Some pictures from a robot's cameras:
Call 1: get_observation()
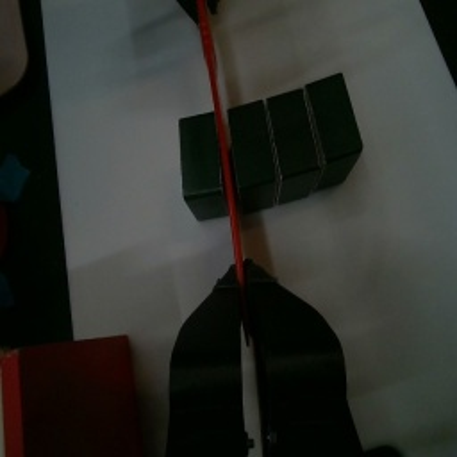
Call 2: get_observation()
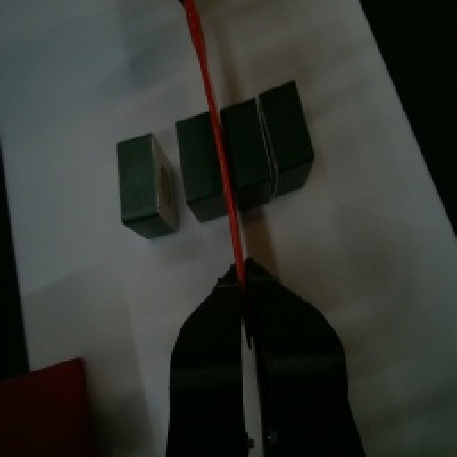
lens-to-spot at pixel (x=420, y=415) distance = 13.2 centimeters
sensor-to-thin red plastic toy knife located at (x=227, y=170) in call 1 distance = 13.3 centimeters
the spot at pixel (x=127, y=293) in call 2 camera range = 15.3 centimeters
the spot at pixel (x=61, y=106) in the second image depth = 17.1 centimeters
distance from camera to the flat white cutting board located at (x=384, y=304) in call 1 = 14.5 centimeters
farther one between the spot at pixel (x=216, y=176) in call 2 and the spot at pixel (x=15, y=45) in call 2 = the spot at pixel (x=15, y=45) in call 2
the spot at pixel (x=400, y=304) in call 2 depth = 13.9 centimeters
